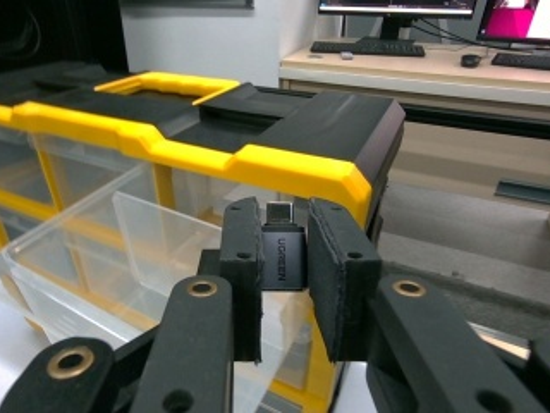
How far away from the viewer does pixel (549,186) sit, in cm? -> Around 127.9 cm
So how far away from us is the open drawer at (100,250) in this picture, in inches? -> Around 8.3 in
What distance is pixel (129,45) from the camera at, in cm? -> Around 154.0 cm
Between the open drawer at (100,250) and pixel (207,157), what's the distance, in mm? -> Around 82 mm
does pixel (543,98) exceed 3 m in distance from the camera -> Nope
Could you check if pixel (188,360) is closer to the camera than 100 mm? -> Yep
